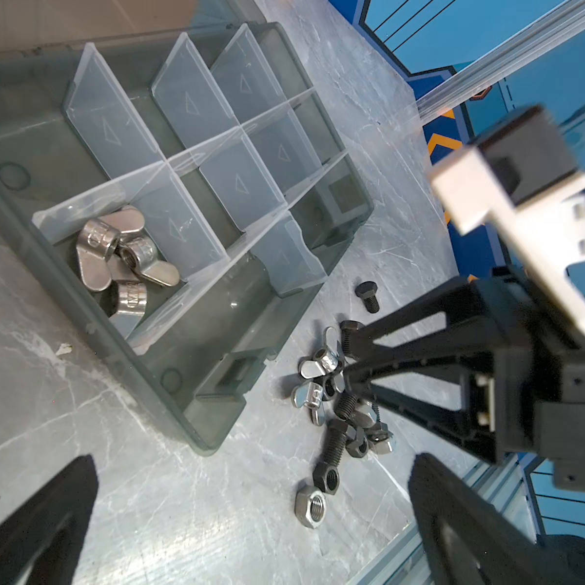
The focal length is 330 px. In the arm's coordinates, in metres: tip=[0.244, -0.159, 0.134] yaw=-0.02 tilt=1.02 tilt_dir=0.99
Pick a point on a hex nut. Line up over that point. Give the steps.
Hex nut: at (310, 498)
Where the gripper would land: (105, 447)
Error right in the image ≈ 0.155 m
Error up in the image ≈ -0.042 m
Image right, in the arm's axes = (cos(yaw), sin(yaw)) = (cos(-0.02), sin(-0.02)) = (1.000, -0.020)
Image up, in the arm's axes = (-sin(yaw), cos(yaw)) = (0.020, 1.000)
Move = error right · image right + error up · image up = 0.155 · (1.000, -0.020) + (-0.042) · (0.020, 1.000) = (0.154, -0.045) m
Goal = tip + move = (0.244, -0.159) + (0.154, -0.045) = (0.398, -0.204) m
Length of the move = √(0.154² + (-0.045)²) = 0.160 m
Already lined up (within 0.02 m)? 0.160 ≥ 0.02, so no
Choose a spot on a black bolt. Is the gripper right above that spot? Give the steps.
Black bolt: at (365, 289)
Where the gripper would land: (105, 447)
Error right in the image ≈ 0.265 m
Error up in the image ≈ 0.142 m
Image right, in the arm's axes = (cos(yaw), sin(yaw)) = (cos(-0.02), sin(-0.02)) = (1.000, -0.020)
Image up, in the arm's axes = (-sin(yaw), cos(yaw)) = (0.020, 1.000)
Move = error right · image right + error up · image up = 0.265 · (1.000, -0.020) + 0.142 · (0.020, 1.000) = (0.268, 0.137) m
Goal = tip + move = (0.244, -0.159) + (0.268, 0.137) = (0.512, -0.022) m
Length of the move = √(0.268² + 0.137²) = 0.301 m
Lined up (within 0.02 m)? 0.301 ≥ 0.02, so no
